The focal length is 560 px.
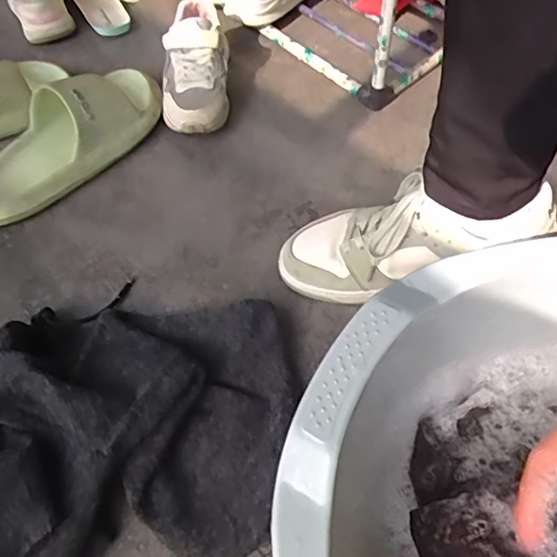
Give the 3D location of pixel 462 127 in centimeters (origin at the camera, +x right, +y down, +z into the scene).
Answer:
(12.7, -10.4, 37.7)

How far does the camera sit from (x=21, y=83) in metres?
0.632

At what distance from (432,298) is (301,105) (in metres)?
0.427

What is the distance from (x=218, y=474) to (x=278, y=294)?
0.176m

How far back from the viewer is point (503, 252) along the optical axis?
364 mm

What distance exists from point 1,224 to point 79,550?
340 millimetres

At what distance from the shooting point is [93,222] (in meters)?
0.598

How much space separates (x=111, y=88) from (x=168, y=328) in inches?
11.93

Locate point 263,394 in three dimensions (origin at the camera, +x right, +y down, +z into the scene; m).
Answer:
(-0.012, 0.097, 0.479)

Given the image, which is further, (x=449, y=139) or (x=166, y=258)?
(x=166, y=258)

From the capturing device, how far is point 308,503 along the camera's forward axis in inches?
11.34

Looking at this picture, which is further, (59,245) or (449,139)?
(59,245)

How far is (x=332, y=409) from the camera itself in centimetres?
30.2

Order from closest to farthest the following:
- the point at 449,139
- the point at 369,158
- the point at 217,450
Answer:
the point at 449,139, the point at 217,450, the point at 369,158

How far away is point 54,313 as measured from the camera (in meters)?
0.525

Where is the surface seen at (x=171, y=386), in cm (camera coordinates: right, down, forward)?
(-8.7, 8.7, 45.7)

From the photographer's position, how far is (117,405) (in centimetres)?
45.2

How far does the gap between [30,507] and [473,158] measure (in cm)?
39.8

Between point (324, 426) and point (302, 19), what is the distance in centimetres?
65.1

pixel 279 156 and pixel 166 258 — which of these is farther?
pixel 279 156

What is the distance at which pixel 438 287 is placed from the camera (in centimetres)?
34.8

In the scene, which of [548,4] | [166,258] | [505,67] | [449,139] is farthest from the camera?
[166,258]

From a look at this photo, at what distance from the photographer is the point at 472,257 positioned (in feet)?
1.189
